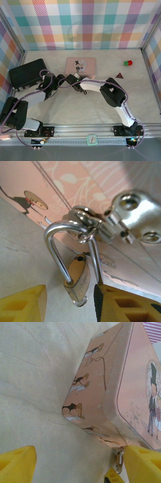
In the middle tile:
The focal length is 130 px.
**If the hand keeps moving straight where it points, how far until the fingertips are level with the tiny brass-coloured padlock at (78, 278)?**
That'd be 5 mm.

